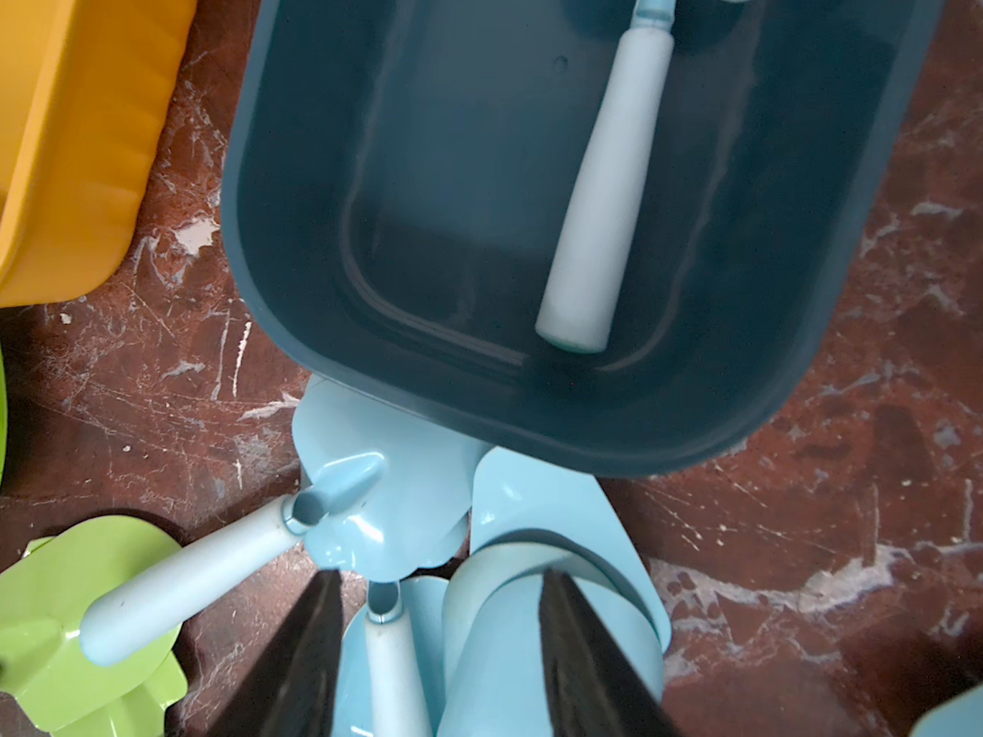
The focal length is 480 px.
(1) Tell me if the pale handle at x=575, y=309 would slide into a 1.2 centimeters opening without touching the sides.
A: No
B: Yes
Solution: A
